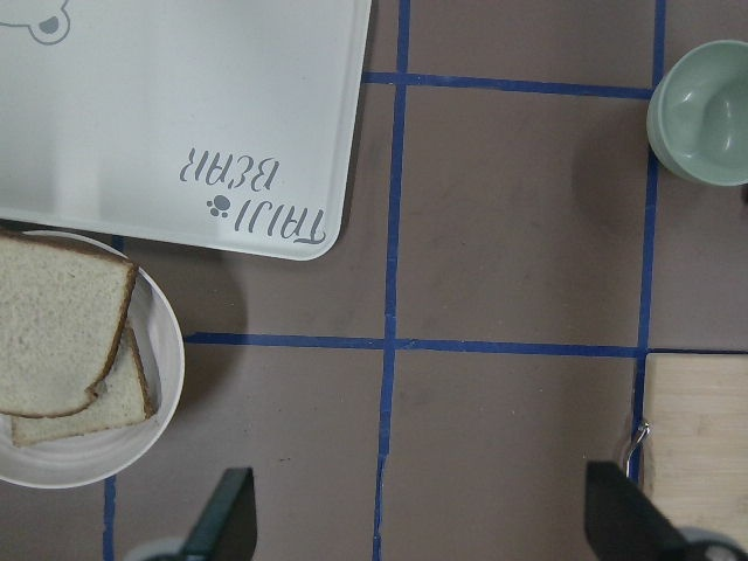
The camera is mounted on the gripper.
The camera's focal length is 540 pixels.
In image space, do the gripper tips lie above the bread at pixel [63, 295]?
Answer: No.
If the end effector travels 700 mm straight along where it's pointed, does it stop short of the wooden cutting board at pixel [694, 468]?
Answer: no
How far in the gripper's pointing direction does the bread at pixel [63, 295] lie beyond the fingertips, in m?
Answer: Approximately 0.245 m.
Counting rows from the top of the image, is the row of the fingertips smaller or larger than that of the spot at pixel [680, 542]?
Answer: The row number is smaller for the fingertips.
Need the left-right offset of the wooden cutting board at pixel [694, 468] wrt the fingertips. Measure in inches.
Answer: Roughly 10.8 in right for the wooden cutting board at pixel [694, 468].
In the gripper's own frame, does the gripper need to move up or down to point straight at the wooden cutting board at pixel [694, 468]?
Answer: To aim directly at the wooden cutting board at pixel [694, 468], the end effector must shift, in its own frame, down.
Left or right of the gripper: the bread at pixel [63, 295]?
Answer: For the bread at pixel [63, 295], it's left.
